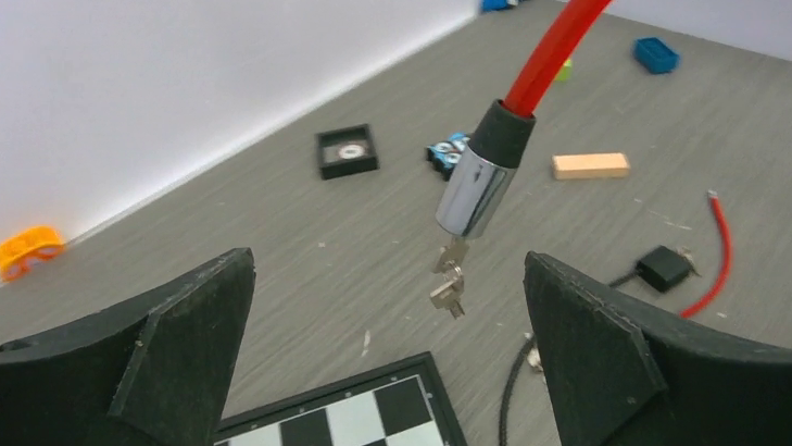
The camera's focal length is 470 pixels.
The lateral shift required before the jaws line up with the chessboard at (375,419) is 12 millimeters to the left.
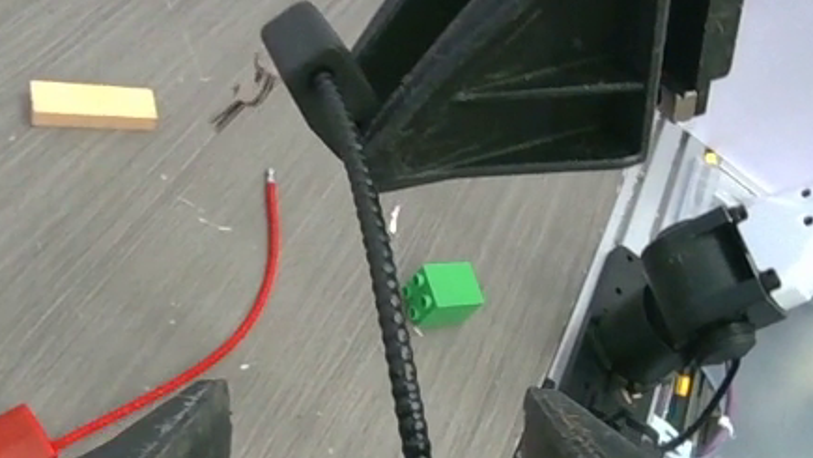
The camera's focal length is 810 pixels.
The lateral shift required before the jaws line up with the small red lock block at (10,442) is 178 millimeters to the left.
